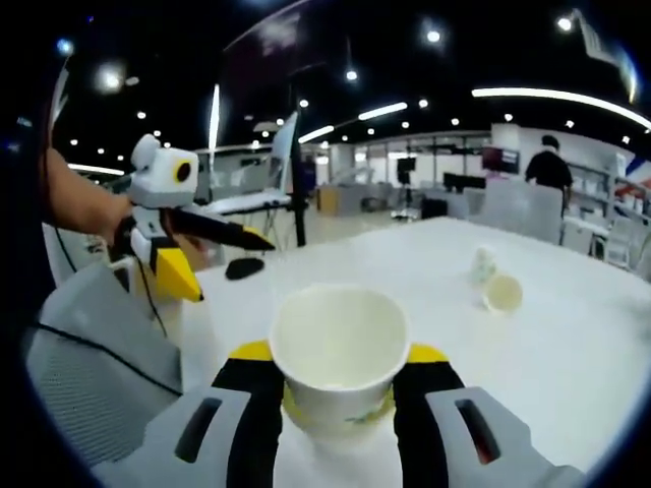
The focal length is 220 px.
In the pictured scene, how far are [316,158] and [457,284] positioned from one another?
6.082 m

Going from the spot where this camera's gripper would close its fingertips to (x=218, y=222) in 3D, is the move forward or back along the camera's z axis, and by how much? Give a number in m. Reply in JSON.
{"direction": "forward", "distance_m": 0.119}

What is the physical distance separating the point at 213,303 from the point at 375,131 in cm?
627.1

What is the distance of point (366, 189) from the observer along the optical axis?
587.4 cm

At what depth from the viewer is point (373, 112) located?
413.1 cm

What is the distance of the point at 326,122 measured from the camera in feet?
17.049

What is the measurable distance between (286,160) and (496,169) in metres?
2.904

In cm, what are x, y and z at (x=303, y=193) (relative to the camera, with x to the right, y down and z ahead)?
(-11.5, -19.2, 74.5)

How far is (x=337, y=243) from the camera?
678mm

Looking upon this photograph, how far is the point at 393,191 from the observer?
19.528ft

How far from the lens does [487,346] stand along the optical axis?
215 mm

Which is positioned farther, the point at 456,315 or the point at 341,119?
the point at 341,119

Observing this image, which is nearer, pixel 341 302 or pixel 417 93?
pixel 341 302

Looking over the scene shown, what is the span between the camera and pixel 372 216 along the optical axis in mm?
5513

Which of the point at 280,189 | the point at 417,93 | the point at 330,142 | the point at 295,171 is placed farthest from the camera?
the point at 330,142

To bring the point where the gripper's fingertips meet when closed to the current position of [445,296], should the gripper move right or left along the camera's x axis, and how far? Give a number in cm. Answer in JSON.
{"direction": "right", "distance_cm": 18.6}

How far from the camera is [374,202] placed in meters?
5.988

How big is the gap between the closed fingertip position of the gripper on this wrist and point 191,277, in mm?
125

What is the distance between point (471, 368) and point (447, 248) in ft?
1.537

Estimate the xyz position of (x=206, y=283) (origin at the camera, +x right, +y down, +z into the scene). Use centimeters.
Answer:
(-28.9, 8.0, 41.8)

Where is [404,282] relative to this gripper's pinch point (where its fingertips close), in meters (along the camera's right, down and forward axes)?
(0.125, 0.013, 0.285)

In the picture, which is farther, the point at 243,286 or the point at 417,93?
the point at 417,93

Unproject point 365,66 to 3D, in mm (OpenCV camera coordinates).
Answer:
(471, -2890, 2518)

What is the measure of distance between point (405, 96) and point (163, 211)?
4.854 metres

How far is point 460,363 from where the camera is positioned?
0.200 m

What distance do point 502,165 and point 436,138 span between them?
348.5cm

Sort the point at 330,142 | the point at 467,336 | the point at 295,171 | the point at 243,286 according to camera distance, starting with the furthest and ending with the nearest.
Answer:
the point at 330,142
the point at 295,171
the point at 243,286
the point at 467,336
